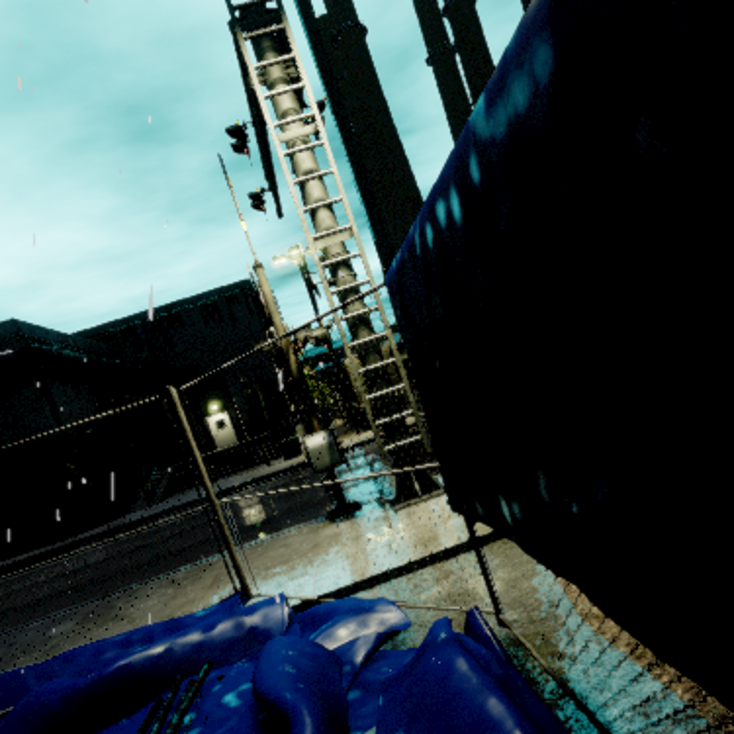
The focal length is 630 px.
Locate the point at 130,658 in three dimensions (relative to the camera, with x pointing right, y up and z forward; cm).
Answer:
(-240, -299, 615)

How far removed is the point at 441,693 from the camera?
147 inches

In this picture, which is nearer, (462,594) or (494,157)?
(494,157)

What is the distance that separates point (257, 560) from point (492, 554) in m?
5.02

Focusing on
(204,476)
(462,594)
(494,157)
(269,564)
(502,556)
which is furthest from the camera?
(269,564)

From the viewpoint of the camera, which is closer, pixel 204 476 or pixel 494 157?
pixel 494 157

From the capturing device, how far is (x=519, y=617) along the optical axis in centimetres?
531

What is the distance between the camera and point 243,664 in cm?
620

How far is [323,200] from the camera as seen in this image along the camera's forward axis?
1140 centimetres

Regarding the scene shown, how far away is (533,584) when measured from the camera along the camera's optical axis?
5.96 meters

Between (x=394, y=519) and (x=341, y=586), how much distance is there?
9.30ft

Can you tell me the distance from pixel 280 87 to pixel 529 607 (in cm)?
955

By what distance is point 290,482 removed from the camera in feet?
78.9

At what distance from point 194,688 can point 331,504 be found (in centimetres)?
1036

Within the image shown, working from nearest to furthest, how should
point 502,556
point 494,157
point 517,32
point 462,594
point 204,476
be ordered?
1. point 517,32
2. point 494,157
3. point 462,594
4. point 502,556
5. point 204,476

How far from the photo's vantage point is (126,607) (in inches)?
416

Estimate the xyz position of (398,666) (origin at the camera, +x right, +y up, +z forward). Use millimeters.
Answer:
(270, -2591, 5067)

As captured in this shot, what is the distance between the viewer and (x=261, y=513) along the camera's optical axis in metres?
18.3

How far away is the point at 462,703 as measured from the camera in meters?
3.51

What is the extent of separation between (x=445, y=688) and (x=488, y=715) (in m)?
0.49

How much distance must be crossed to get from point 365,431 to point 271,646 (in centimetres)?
2995

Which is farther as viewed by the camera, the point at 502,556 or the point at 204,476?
the point at 204,476

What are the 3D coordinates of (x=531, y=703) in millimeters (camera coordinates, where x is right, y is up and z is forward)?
(1027, -2110, 3603)
